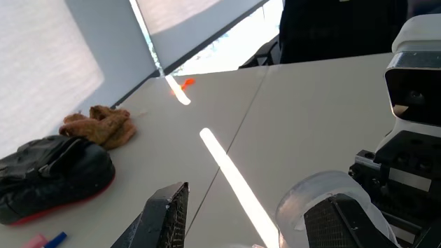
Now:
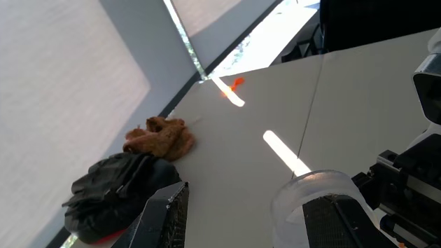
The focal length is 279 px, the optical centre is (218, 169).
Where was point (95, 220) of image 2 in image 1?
[14, 198]
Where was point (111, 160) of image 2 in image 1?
[43, 141]
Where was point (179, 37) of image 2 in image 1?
[140, 33]
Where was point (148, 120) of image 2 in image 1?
[91, 108]
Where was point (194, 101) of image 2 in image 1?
[144, 96]
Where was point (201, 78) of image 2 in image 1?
[160, 77]
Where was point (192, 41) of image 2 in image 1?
[153, 40]
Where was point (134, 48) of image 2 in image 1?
[90, 36]
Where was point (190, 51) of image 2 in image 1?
[151, 49]
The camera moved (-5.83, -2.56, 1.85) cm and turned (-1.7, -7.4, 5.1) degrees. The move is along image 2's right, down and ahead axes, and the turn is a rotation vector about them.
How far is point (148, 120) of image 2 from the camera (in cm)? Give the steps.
In image 1: (91, 108)
Lens distortion: small
Without the rotation = (91, 108) rotated by (1.7, 7.4, -5.1) degrees = (127, 112)
Shift in x = 127 - 148 = -21 px
Pixels from centre = 127 - 218 = -91 px
Depth = (focal length * move right - pixels from centre * move ahead) / shift = (279 * (-5.83) - (-91) * 1.85) / (-21) = (-1626.57 - (-168.35)) / (-21) = -1458.22 / (-21) = 69.4 cm
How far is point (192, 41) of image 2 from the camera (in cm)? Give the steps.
In image 1: (153, 40)
Lens distortion: small
Without the rotation = (153, 40) rotated by (1.7, 7.4, -5.1) degrees = (178, 38)
Shift in x = 178 - 192 = -14 px
Pixels from centre = 178 - 218 = -40 px
Depth = (focal length * move right - pixels from centre * move ahead) / shift = (279 * (-5.83) - (-40) * 1.85) / (-14) = (-1626.57 - (-74)) / (-14) = -1552.57 / (-14) = 110.9 cm
